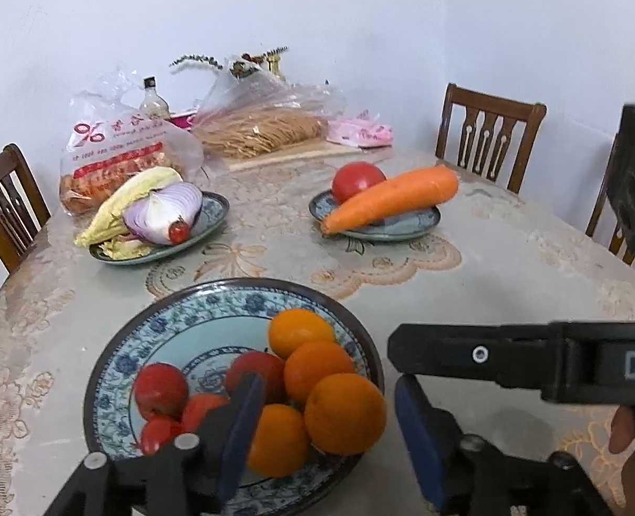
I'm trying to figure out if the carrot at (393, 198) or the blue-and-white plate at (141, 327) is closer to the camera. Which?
The blue-and-white plate is in front.

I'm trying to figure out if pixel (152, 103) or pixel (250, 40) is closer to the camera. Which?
Pixel (152, 103) is in front.

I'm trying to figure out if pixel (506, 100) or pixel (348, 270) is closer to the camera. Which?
Pixel (348, 270) is in front.

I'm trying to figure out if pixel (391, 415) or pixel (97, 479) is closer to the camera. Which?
Pixel (97, 479) is in front.

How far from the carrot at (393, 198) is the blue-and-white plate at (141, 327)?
~25.0 cm

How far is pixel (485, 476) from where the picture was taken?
The camera is 5.4 cm from pixel (485, 476).

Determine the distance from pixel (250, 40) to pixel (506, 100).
roughly 90.6 cm

